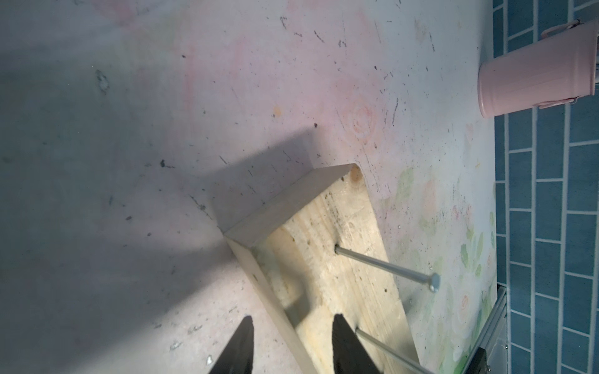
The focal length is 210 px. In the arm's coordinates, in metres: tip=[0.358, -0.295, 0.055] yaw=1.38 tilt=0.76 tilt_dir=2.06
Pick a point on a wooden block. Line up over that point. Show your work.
Wooden block: pixel (310, 283)
Where the gripper would land: (291, 318)
Gap right in the image ~ 0.011 m
Gap up in the image ~ 0.012 m
Image right, in the arm's axes = (cos(yaw), sin(yaw)) = (cos(1.38), sin(1.38)) = (0.190, 0.982)
Image up, in the arm's axes = (-sin(yaw), cos(yaw)) = (-0.982, 0.190)
Move = gap right * image right + gap up * image up = 0.011 * (0.190, 0.982) + 0.012 * (-0.982, 0.190) = (-0.010, 0.013) m
New position = tip + move = (0.358, -0.295) + (-0.010, 0.013) = (0.348, -0.282) m
Length of the move = sqrt((-0.010)**2 + 0.013**2) = 0.016 m
Lined up already (within 0.02 m)? 0.016 < 0.02, so yes
